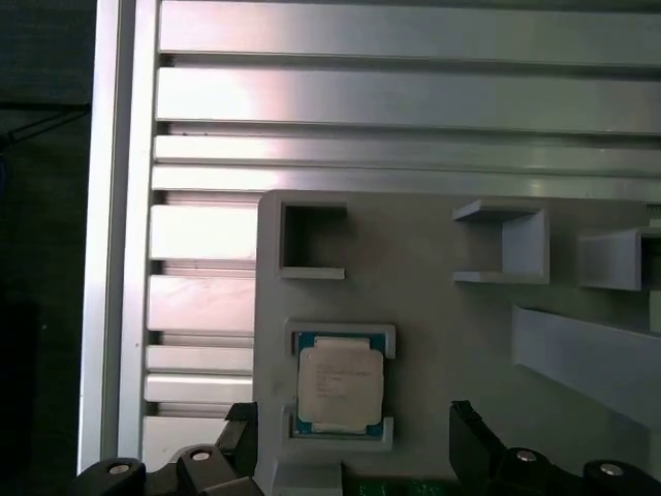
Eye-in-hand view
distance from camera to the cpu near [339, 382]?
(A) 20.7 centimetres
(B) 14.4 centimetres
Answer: (A) 20.7 centimetres
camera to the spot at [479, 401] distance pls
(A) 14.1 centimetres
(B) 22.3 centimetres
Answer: (B) 22.3 centimetres
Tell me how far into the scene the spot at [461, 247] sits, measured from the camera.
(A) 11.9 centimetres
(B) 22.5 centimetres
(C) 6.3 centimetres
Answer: (B) 22.5 centimetres
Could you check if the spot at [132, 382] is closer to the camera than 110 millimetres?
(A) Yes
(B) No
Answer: (B) No
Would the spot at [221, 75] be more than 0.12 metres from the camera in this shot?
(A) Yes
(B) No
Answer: (A) Yes
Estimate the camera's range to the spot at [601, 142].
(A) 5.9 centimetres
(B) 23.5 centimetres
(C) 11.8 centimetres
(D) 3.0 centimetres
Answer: (B) 23.5 centimetres
